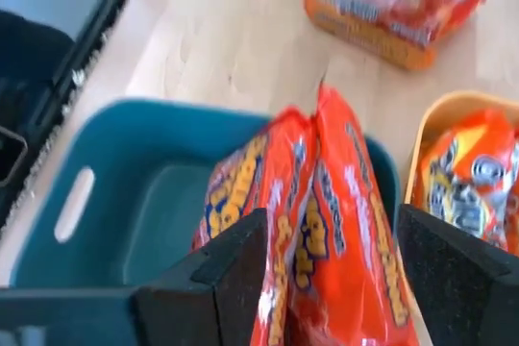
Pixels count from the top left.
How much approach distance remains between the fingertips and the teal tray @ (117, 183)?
About 11.8 cm along the axis.
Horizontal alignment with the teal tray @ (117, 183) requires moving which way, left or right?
The answer is left.
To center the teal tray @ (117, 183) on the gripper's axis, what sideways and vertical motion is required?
It's 14.4 cm left and 3.2 cm down in the gripper's frame.
